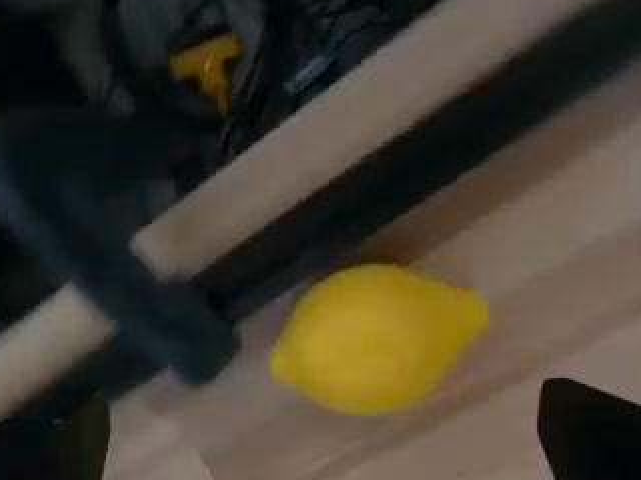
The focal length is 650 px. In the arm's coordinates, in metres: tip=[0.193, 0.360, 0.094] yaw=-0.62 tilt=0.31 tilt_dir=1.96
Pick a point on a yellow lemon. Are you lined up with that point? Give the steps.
Yellow lemon: at (379, 337)
Going straight down, the gripper lands at: (374, 328)
Error right in the picture ≈ 0.002 m
Error up in the picture ≈ -0.002 m
Picture right, in the arm's axes = (cos(yaw), sin(yaw)) = (cos(-0.62), sin(-0.62)) = (0.814, -0.581)
Picture up, in the arm's axes = (-sin(yaw), cos(yaw)) = (0.581, 0.814)
Move = error right × picture right + error up × picture up = 0.002 × (0.814, -0.581) + (-0.002) × (0.581, 0.814) = (0.000, -0.003) m
Goal = tip + move = (0.193, 0.360) + (0.000, -0.003) = (0.193, 0.357) m
Distance to move = √(0.000² + (-0.003)²) = 0.003 m
Lined up (within 0.02 m)? 0.003 < 0.02, so yes
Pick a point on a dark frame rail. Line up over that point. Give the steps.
Dark frame rail: at (465, 137)
Going straight down, the gripper lands at: (374, 328)
Error right in the picture ≈ 0.021 m
Error up in the picture ≈ 0.051 m
Picture right, in the arm's axes = (cos(yaw), sin(yaw)) = (cos(-0.62), sin(-0.62)) = (0.814, -0.581)
Picture up, in the arm's axes = (-sin(yaw), cos(yaw)) = (0.581, 0.814)
Move = error right × picture right + error up × picture up = 0.021 × (0.814, -0.581) + 0.051 × (0.581, 0.814) = (0.047, 0.029) m
Goal = tip + move = (0.193, 0.360) + (0.047, 0.029) = (0.240, 0.389) m
Distance to move = √(0.047² + 0.029²) = 0.055 m
Lined up to begin with (within 0.02 m)? 0.055 ≥ 0.02, so no
